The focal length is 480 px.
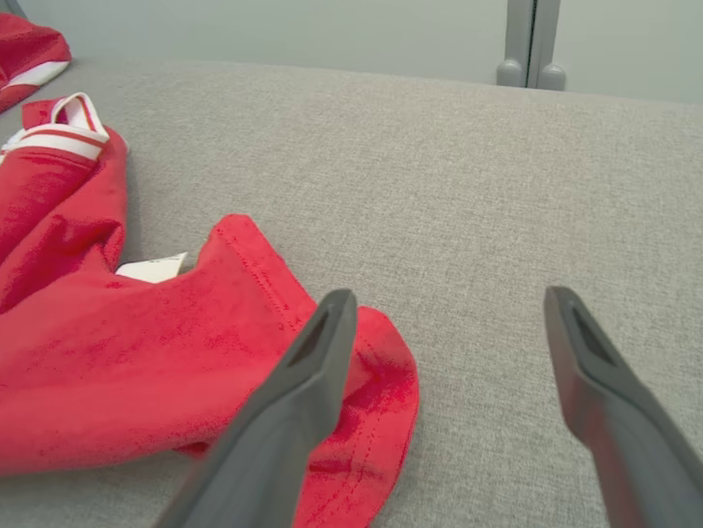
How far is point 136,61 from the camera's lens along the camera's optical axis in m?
0.542

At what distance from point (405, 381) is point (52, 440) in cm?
13.6

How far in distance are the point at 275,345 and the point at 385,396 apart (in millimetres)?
60

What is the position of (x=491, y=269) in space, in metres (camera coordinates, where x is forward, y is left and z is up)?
(0.250, -0.076, -0.003)

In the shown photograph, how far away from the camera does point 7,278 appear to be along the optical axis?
25.9 centimetres

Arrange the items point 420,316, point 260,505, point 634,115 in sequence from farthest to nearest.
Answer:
point 634,115 > point 420,316 > point 260,505

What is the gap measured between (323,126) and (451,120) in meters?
0.100

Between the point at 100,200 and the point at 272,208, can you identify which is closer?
the point at 100,200

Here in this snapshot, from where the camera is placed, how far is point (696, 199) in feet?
0.868

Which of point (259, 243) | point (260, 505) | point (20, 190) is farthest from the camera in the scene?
point (20, 190)

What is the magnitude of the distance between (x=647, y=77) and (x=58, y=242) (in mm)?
736

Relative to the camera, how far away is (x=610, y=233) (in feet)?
0.835

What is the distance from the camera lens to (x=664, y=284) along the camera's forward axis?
0.742 ft

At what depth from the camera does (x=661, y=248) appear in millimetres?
243

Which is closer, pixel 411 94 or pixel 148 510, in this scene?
pixel 148 510

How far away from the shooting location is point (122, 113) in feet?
1.425

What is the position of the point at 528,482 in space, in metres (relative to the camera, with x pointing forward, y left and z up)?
(0.180, -0.070, -0.088)

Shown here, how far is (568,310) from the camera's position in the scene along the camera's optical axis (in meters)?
0.090

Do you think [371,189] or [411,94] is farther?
[411,94]

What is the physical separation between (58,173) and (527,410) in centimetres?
28.1

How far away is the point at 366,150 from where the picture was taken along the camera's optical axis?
0.343 meters

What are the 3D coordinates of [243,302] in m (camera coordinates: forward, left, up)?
(0.235, 0.050, -0.018)

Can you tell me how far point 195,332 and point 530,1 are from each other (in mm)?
662
